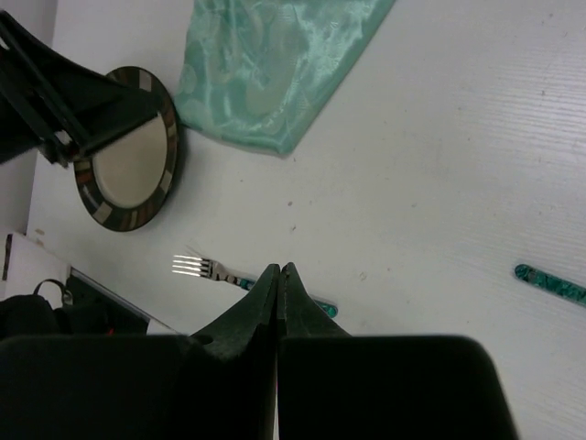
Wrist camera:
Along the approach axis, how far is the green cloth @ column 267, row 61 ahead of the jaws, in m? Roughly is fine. Still 0.30 metres.
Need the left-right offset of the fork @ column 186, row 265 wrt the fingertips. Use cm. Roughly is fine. About 13 centimetres to the left, I think.
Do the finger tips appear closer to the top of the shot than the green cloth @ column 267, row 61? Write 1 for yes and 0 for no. 0.
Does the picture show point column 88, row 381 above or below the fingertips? In the picture, point column 88, row 381 is below the fingertips.
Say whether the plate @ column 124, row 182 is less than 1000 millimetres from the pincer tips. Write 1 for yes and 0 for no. 1
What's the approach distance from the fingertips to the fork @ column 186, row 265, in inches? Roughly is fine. 7 inches from the fingertips.
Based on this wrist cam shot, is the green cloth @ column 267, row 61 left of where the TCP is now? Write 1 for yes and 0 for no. 1
